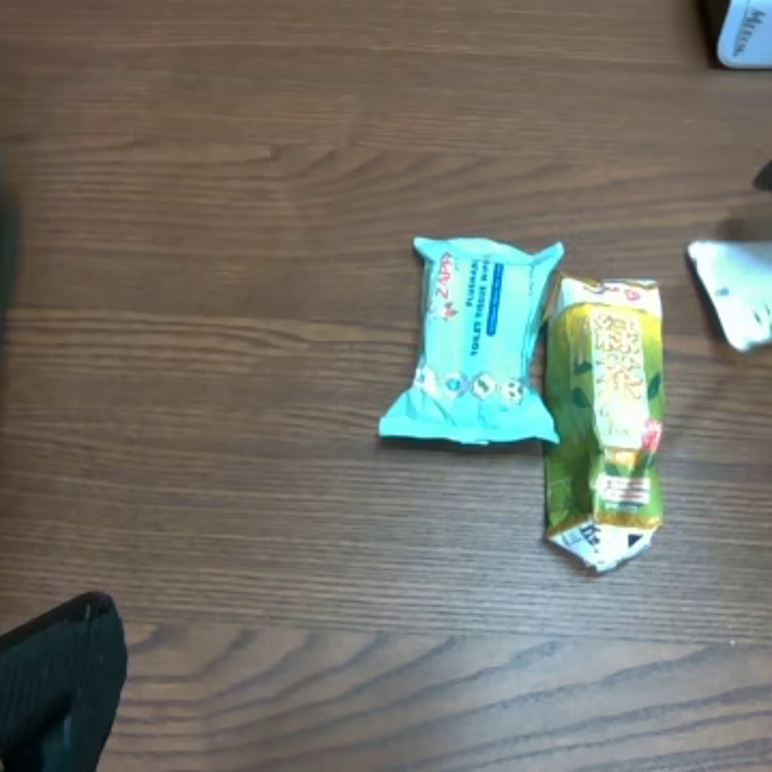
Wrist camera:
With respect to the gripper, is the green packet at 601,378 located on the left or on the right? right
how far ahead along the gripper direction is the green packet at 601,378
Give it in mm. 222 millimeters
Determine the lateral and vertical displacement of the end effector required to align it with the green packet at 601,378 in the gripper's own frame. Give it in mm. 57 millimeters to the right; 66 millimeters down
